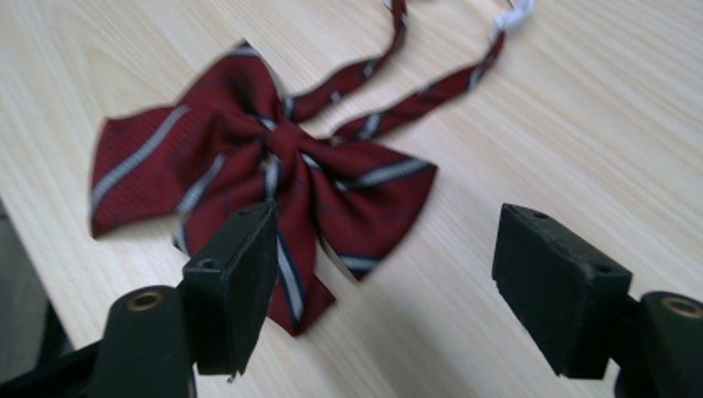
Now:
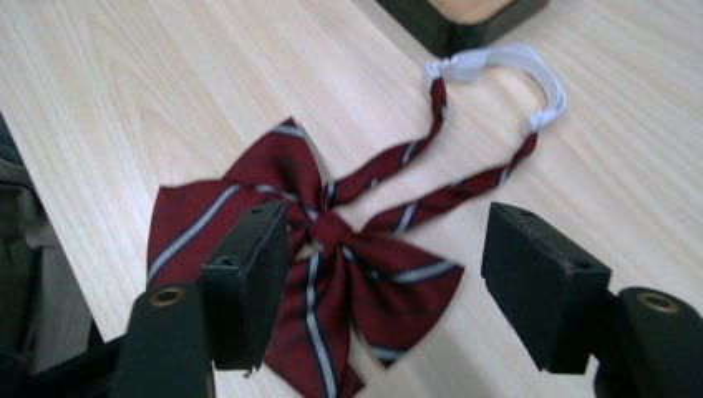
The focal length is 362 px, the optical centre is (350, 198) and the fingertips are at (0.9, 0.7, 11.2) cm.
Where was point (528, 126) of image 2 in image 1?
[495, 28]
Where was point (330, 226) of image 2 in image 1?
[289, 134]
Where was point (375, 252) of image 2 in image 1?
[340, 158]
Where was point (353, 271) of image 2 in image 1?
[317, 178]
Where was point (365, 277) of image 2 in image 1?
[331, 185]
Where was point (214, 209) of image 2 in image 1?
[165, 132]
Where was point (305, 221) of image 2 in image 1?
[262, 132]
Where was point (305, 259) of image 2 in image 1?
[263, 171]
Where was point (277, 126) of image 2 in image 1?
[231, 51]
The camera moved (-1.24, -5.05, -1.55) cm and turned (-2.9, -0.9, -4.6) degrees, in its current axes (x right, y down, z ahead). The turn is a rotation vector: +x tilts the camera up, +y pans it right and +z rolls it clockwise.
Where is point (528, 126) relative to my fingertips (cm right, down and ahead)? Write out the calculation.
Same point in image 1: (495, 28)
Lens distortion: small
Corrected for the turn = (495, 28) rotated by (2.9, 0.9, 4.6) degrees = (520, 17)
Disparity in y = 17 - 126 = -109 px
Pixels from centre = 17 - 198 = -181 px
Depth = (focal length × move down - pixels from centre × move ahead) / disparity = (362 × (-5.05) - (-181) × (-1.55)) / (-109) = (-1828.1 - 280.55) / (-109) = -2108.65 / (-109) = 19.3 cm
Right of the camera = (x - centre x) × depth / focal length = (528 - 350) × 19.3 / 362 = 9.5 cm
Down from the camera = (y - centre y) × depth / focal length = (126 - 198) × 19.3 / 362 = -3.8 cm
Offset = (right, down, depth) - fingertips = (9.5, -3.8, 19.3) - (0.9, 0.7, 11.2) = (8.6, -4.5, 8.1) cm
Between the fingers? no
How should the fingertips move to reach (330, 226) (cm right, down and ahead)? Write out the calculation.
Same point in image 1: (289, 134)
Lens distortion: small
Corrected for the turn = (289, 134) rotated by (2.9, 0.9, 4.6) degrees = (300, 111)
Disparity in y = 111 - 226 = -115 px
Pixels from centre = 111 - 198 = -87 px
Depth = (focal length × move down - pixels from centre × move ahead) / disparity = (362 × (-5.05) - (-87) × (-1.55)) / (-115) = (-1828.1 - 134.85) / (-115) = -1962.95 / (-115) = 17.1 cm
Right of the camera = (x - centre x) × depth / focal length = (330 - 350) × 17.1 / 362 = -0.9 cm
Down from the camera = (y - centre y) × depth / focal length = (226 - 198) × 17.1 / 362 = 1.3 cm
Offset = (right, down, depth) - fingertips = (-0.9, 1.3, 17.1) - (0.9, 0.7, 11.2) = (-1.8, 0.6, 5.9) cm
Between the fingers? no
